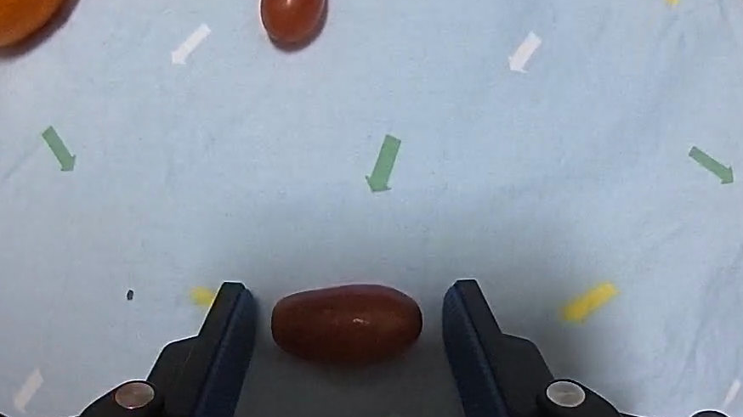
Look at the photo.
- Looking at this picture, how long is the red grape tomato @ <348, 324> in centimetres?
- 3.4 cm.
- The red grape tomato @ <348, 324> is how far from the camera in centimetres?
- 11.0 cm.
